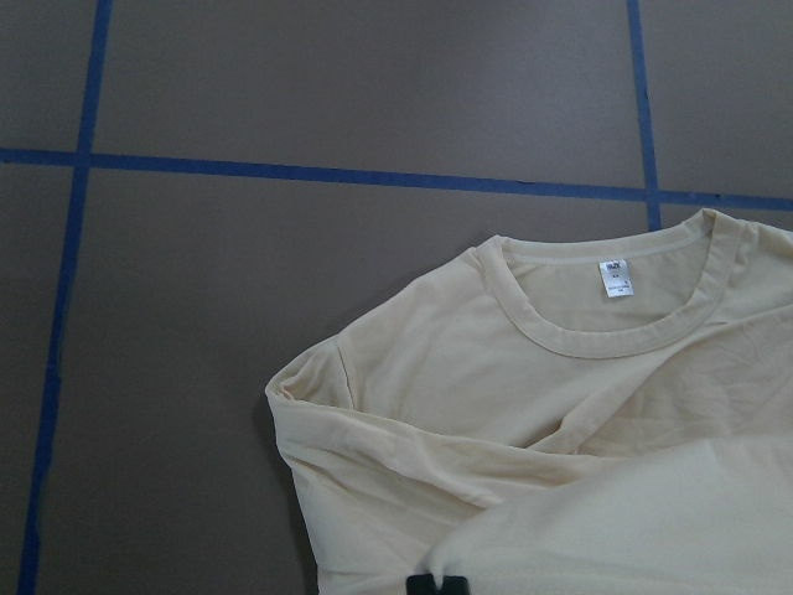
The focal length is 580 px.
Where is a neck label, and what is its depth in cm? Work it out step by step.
Location: (615, 273)
Edge pixels: (612, 261), (620, 296)
Size in pixels = sqrt((620 - 612)**2 + (296 - 261)**2) = 36 px
Physical size ~ 2.5 cm
Distance = focal length * physical size / size in pixels = 580 * 2.5 / 36 = 40.3 cm
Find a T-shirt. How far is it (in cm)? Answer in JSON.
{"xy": [516, 428], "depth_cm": 37.6}
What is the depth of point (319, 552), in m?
0.342
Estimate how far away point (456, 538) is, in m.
0.204
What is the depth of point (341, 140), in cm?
40.7
